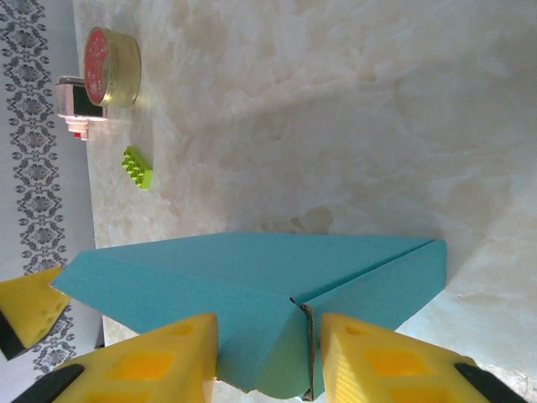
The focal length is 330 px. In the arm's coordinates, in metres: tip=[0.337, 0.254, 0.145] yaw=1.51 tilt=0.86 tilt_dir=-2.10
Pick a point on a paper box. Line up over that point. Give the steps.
Paper box: pixel (269, 285)
Going straight down, the gripper lands at: (278, 326)
Gap right in the picture ~ -0.016 m
Gap up in the picture ~ 0.005 m
Picture right, in the arm's axes = (cos(yaw), sin(yaw)) = (cos(1.51), sin(1.51)) = (0.061, 0.998)
Picture up, in the arm's axes = (-sin(yaw), cos(yaw)) = (-0.998, 0.061)
Move = gap right * picture right + gap up * picture up = -0.016 * (0.061, 0.998) + 0.005 * (-0.998, 0.061) = (-0.006, -0.016) m
New position = tip + move = (0.337, 0.254) + (-0.006, -0.016) = (0.331, 0.238) m
Length of the move = sqrt((-0.006)**2 + (-0.016)**2) = 0.017 m
Lined up before the move (within 0.02 m)? 0.017 < 0.02, so yes
